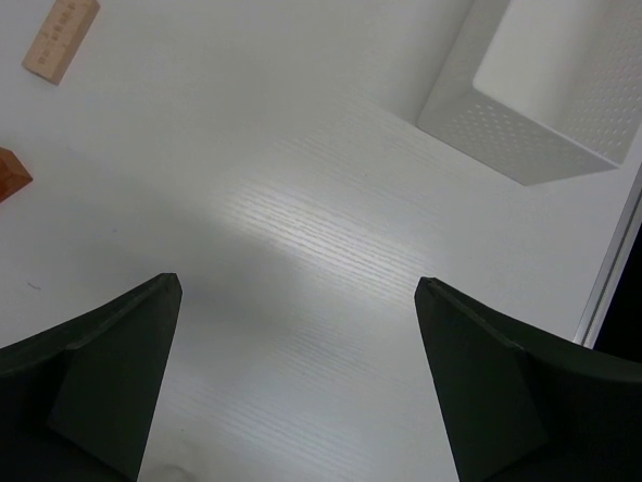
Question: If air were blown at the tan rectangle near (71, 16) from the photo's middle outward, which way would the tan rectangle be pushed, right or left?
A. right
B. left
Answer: B. left

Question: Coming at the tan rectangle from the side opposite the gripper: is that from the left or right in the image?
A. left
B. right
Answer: A. left

